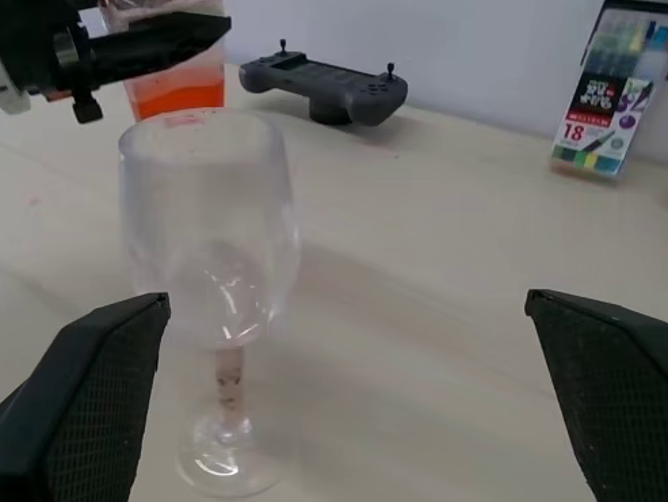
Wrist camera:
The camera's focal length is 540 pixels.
(1) The surface at (317,373) and the surface at (44,198): which one is nearer to the camera?
1: the surface at (44,198)
2: the surface at (317,373)
Solution: 2
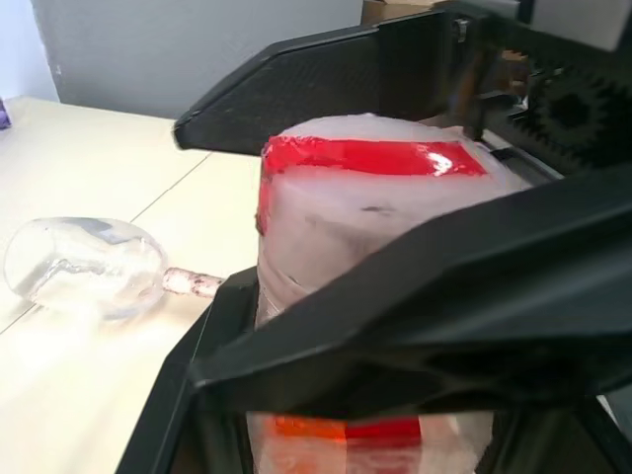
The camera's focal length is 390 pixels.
(2) The surface at (315,459) and the surface at (164,282): which one is nearer to the camera?
1: the surface at (315,459)
2: the surface at (164,282)
Solution: 1
